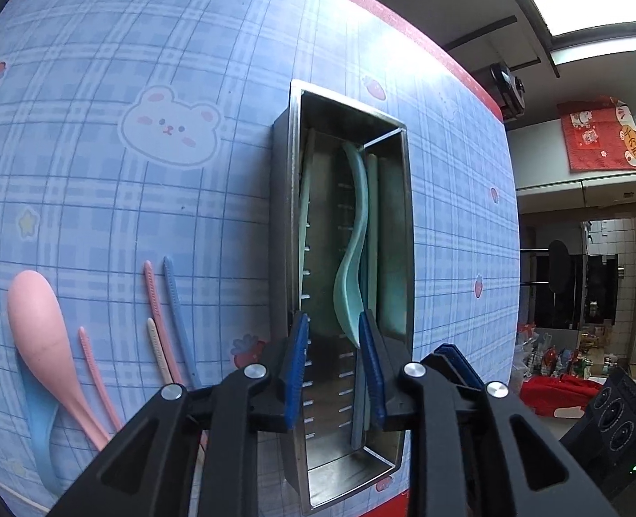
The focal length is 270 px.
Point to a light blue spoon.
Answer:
[39, 426]

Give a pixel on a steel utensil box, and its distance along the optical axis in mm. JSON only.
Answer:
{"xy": [288, 217], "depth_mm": 134}

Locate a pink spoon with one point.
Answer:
(44, 323)

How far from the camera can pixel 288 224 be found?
0.438 feet

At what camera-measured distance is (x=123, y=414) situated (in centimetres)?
11.4

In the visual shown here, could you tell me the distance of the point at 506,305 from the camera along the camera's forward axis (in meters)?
0.382

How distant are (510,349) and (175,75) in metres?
0.607

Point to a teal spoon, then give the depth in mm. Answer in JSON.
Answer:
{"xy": [355, 252], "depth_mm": 183}

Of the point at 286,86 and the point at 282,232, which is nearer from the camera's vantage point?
the point at 282,232

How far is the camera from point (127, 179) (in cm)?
12.3

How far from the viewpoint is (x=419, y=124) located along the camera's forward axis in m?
0.259

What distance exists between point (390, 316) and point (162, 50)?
0.254 metres

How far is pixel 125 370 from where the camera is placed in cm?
11.9

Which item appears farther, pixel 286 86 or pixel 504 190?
pixel 504 190

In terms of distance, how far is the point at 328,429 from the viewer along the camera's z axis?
189 millimetres

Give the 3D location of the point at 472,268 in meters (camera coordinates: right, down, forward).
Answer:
(0.194, 0.014, 0.307)

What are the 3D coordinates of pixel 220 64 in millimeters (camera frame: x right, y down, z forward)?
(-70, -135, 148)

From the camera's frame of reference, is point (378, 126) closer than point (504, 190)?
Yes

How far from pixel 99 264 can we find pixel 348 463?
9.31 inches

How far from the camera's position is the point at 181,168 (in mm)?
140

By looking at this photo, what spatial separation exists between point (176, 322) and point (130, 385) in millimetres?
52
